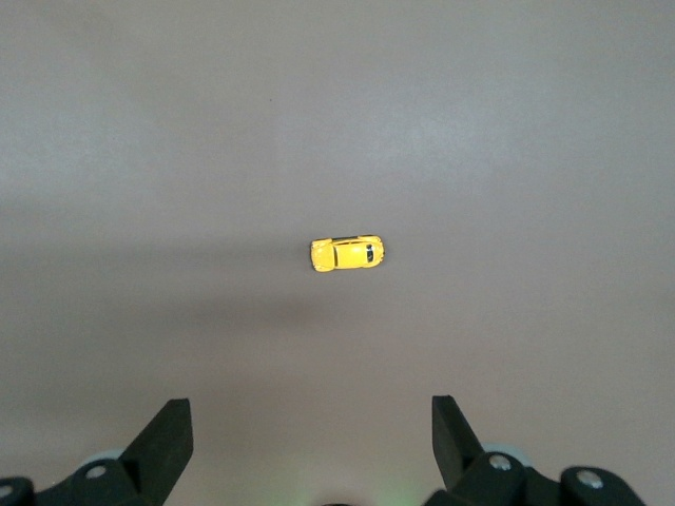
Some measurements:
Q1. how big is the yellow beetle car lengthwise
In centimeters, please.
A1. 10.7

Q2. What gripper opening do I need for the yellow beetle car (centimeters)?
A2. 4.4

